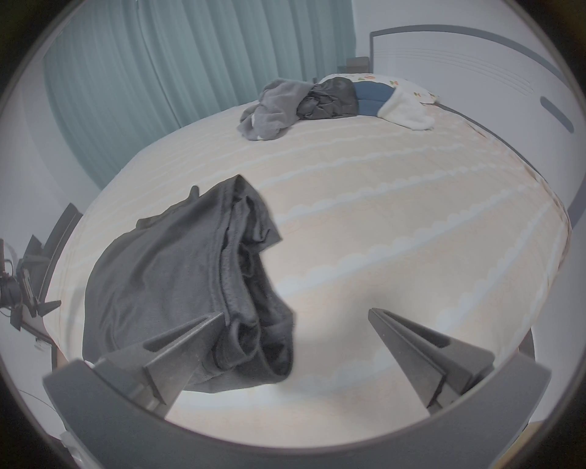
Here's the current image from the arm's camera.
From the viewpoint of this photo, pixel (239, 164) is 0.27 metres away.
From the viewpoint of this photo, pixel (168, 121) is 1.05 metres away.
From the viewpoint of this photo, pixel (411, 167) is 0.19 metres away.
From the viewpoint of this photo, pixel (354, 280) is 0.12 metres away.
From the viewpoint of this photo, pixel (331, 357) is 0.09 metres away.
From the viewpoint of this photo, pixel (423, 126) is 0.27 metres away.
